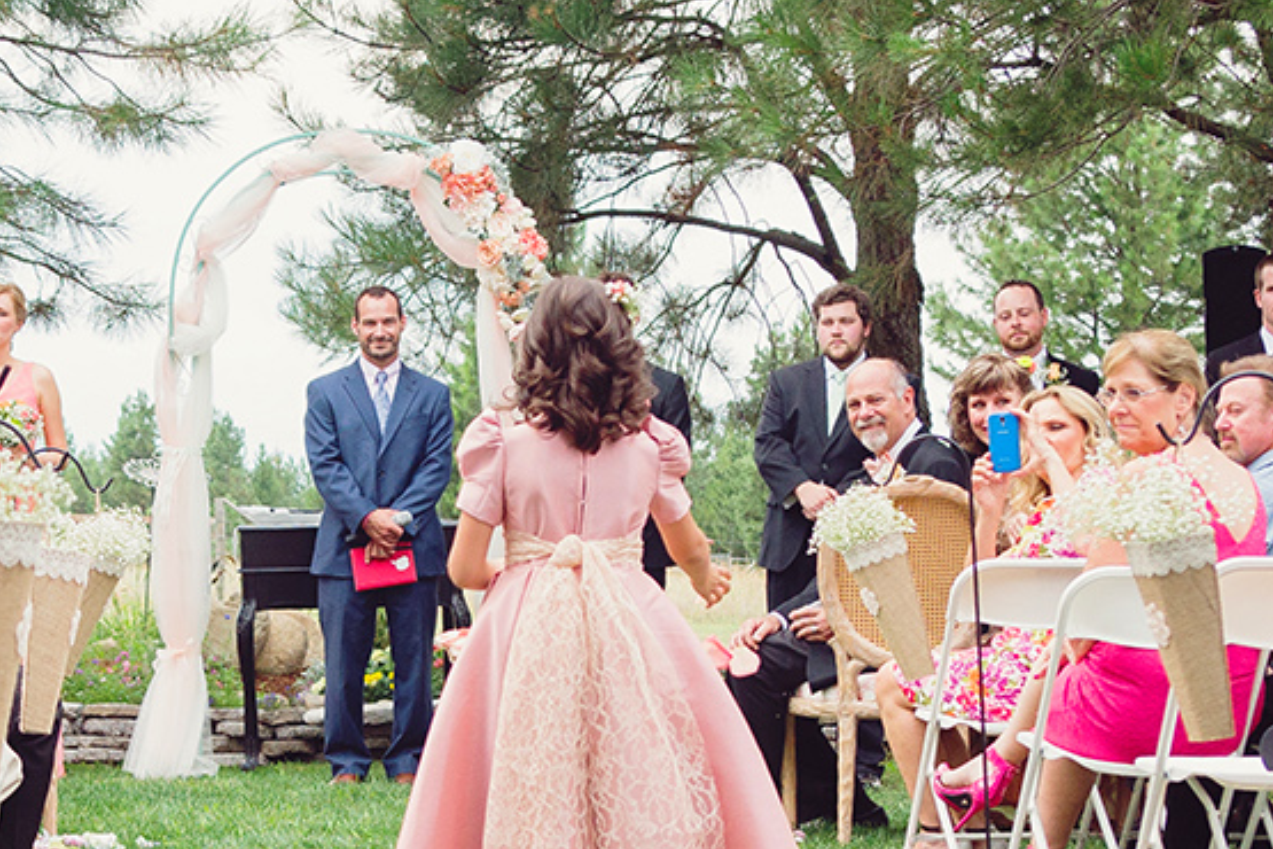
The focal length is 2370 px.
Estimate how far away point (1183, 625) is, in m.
4.42
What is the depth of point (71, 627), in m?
4.45
